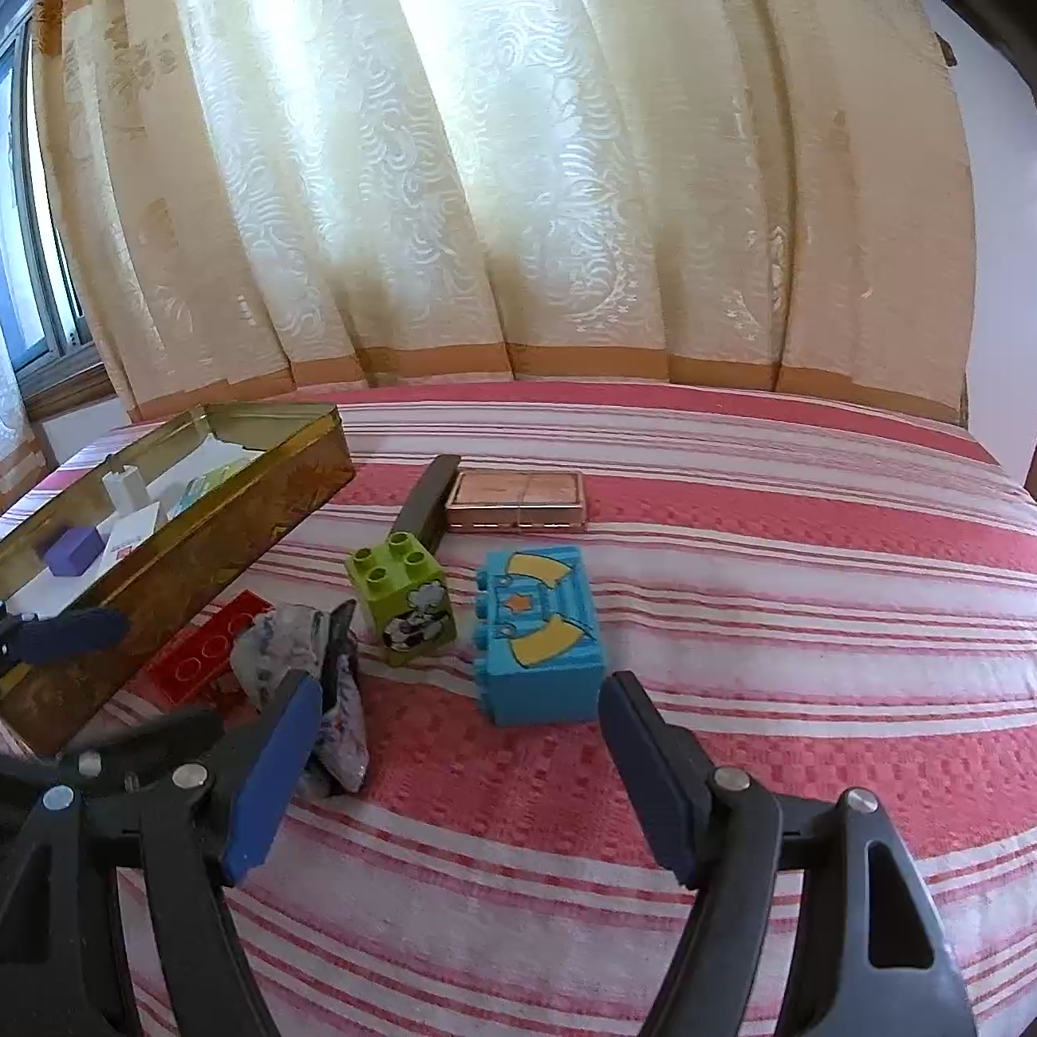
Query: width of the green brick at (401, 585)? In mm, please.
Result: It measures about 31mm.
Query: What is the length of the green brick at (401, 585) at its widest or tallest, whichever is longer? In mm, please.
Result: Looks like 48mm.
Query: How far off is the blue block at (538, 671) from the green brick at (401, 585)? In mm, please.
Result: Best guess: 61mm.
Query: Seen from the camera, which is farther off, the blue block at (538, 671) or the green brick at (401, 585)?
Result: My answer is the green brick.
